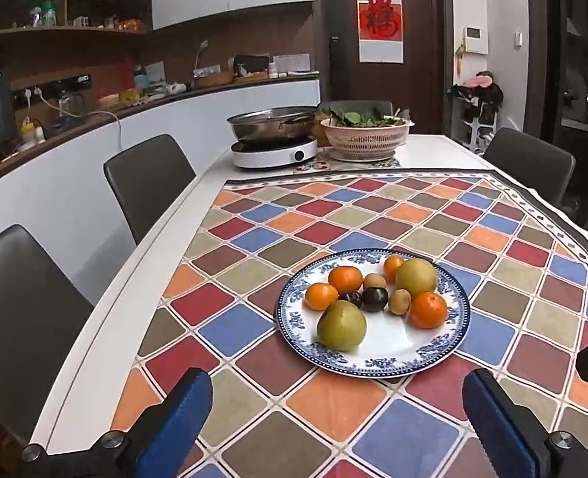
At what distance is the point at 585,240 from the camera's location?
442mm

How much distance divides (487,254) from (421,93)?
88.20 inches

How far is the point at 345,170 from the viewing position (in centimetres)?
82.6

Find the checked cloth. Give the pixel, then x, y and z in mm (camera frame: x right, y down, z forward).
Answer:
[330, 453], at (25, 167, 219)

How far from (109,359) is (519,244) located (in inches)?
24.46

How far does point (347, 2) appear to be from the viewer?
195.1cm

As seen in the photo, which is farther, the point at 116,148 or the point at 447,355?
the point at 116,148

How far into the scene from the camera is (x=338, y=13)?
2.00 metres

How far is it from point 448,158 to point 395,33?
1.74 m

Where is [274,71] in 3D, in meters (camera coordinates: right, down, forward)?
(-0.158, -1.110, 2.001)

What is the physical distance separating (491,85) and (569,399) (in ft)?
7.42

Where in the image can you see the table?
(88,378)

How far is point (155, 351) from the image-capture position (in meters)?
0.34

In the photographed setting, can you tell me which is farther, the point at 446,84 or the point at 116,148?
the point at 446,84

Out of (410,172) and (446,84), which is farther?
(446,84)

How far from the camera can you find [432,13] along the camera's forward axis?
6.294 ft

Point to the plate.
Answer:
(441, 351)

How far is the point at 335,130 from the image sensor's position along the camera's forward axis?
832mm

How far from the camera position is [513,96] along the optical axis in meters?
1.66

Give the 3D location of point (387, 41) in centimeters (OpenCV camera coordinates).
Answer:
(62.2, -148.1, 207.5)
